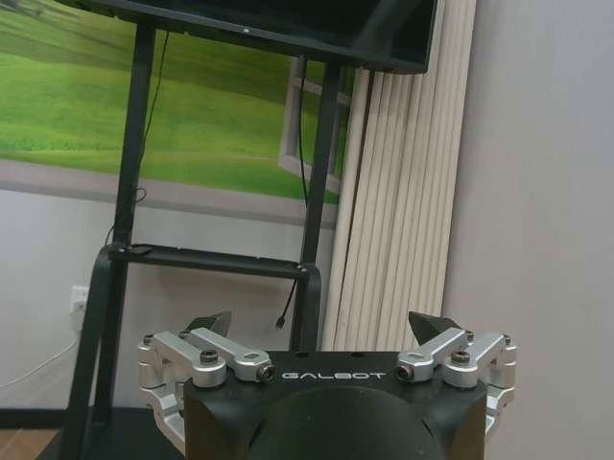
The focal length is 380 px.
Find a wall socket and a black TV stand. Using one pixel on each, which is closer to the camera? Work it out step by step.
Wall socket: pixel (80, 292), depth ≈ 110.1 cm
Black TV stand: pixel (82, 438), depth ≈ 84.3 cm
Compare the depths: 84.3 < 110.1
Closer to the camera: black TV stand
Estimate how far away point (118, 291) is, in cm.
101.0
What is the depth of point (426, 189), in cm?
116.8
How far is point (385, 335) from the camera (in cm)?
116.9
